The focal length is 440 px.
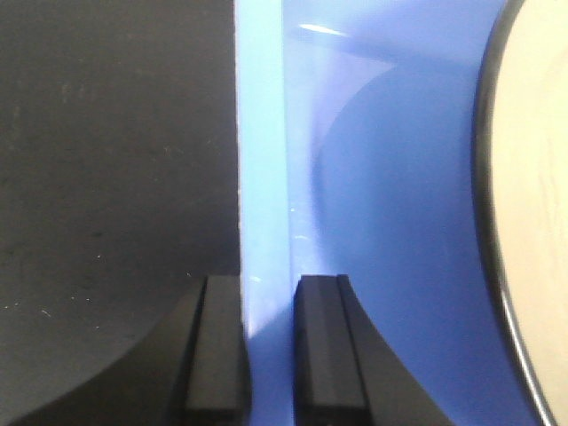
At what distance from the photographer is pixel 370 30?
9.48 inches

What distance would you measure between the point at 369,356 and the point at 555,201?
4.56 inches

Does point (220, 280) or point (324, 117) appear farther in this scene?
point (324, 117)

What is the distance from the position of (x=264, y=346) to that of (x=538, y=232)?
103 mm

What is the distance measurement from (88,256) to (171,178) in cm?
8.3

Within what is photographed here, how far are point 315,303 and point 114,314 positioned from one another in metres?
0.264

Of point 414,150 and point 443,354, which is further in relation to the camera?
point 414,150

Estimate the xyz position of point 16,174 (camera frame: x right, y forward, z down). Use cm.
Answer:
(-19.3, 33.1, -1.5)

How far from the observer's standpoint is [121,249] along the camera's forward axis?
1.082 feet

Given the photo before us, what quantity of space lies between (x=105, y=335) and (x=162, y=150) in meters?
0.144

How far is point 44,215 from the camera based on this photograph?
327 mm

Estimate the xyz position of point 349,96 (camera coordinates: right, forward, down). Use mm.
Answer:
(40, 234, -52)

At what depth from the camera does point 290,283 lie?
3.88 inches

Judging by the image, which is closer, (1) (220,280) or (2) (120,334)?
(1) (220,280)

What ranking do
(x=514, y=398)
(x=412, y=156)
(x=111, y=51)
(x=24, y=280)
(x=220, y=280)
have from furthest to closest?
(x=111, y=51)
(x=24, y=280)
(x=412, y=156)
(x=514, y=398)
(x=220, y=280)

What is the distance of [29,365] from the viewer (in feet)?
0.967

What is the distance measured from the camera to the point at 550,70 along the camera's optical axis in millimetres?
141

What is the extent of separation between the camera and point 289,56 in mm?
241

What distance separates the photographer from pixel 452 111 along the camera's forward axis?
0.765ft

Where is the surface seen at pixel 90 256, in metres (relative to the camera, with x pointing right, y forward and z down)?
(-0.135, 0.325, 0.046)

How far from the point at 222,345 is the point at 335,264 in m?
0.127

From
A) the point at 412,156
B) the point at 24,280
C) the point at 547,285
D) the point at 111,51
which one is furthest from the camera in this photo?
the point at 111,51

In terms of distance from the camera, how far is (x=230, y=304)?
0.091 metres
